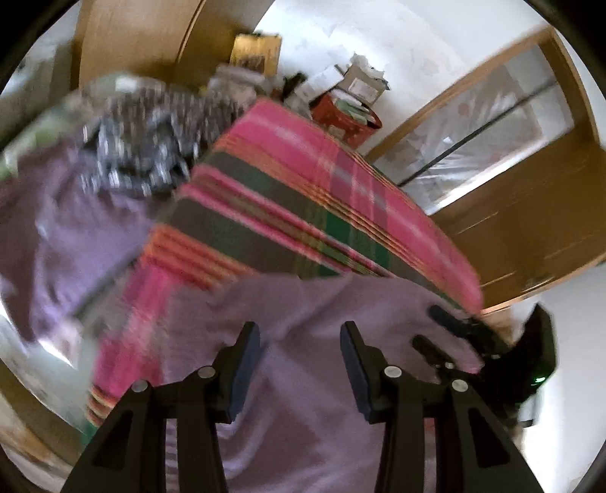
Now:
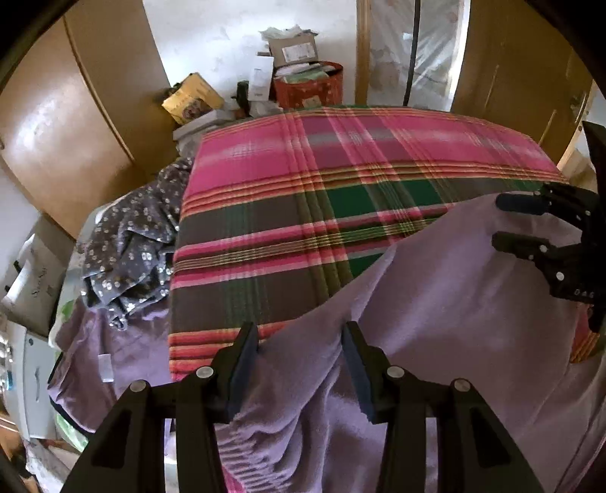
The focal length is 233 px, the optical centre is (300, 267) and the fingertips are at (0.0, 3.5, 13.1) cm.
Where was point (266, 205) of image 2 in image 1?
[285, 189]
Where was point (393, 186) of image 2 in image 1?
[366, 239]
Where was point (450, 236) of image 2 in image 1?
[385, 291]
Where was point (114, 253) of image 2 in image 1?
[138, 124]
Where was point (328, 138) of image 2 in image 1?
[346, 176]
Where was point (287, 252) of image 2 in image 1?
[283, 230]
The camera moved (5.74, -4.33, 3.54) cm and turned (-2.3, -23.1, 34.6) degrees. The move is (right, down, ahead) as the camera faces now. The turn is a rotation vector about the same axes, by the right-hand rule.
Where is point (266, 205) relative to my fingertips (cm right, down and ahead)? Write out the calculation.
Same point in image 1: (285, 189)
Lens distortion: small
Without the rotation = (285, 189) rotated by (2.3, 23.1, -34.6) degrees = (329, 173)
Disparity in x = 329 − 266 = 63 px
Pixels from centre = 329 − 300 = 29 px
Depth = (focal length × move right − pixels from centre × move ahead) ÷ disparity = (233 × 5.74 − 29 × 3.54) ÷ 63 = (1337.42 − 102.66) ÷ 63 = 1234.76 ÷ 63 = 19.6 cm
Right of the camera ≈ -3.0 cm
Down from the camera ≈ -5.4 cm
From the fingertips = (right, down, depth) − fingertips = (-3.0, -5.4, 19.6) − (0.0, 3.5, 13.1) = (-3.0, -8.9, 6.5) cm
Is that point where the fingertips would close? no
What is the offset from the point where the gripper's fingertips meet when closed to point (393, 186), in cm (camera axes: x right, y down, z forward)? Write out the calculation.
Same point in image 1: (366, 239)
Lens distortion: too large to triangulate
Estimated depth ≈ 20.3 cm
Right of the camera ≈ 9.0 cm
Down from the camera ≈ -7.8 cm
From the fingertips = (right, down, depth) − fingertips = (9.0, -7.8, 20.3) − (0.0, 3.5, 13.1) = (9.0, -11.3, 7.2) cm
Is that point where the fingertips would close? no
